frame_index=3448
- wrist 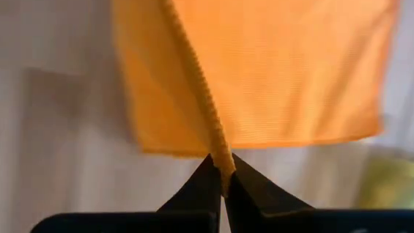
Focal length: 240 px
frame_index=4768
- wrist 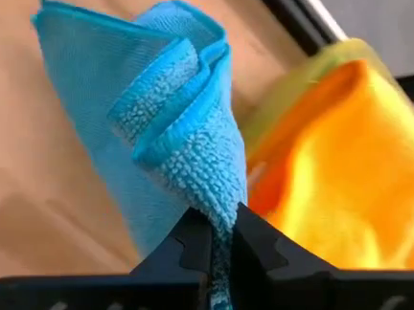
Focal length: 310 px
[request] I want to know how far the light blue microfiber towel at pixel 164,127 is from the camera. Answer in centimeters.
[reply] around 9.3 centimeters
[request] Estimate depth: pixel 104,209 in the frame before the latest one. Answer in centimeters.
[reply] around 18.5 centimeters
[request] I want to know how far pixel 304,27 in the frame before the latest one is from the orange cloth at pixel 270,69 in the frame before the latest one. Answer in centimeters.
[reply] around 5.3 centimeters
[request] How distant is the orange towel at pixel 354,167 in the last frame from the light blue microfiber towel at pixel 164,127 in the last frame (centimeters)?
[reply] around 16.4 centimeters
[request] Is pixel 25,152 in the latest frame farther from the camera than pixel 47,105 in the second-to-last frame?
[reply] yes
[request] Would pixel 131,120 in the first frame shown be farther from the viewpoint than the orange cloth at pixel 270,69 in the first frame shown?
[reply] no
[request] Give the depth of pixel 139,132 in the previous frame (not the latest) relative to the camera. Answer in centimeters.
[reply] around 18.1 centimeters
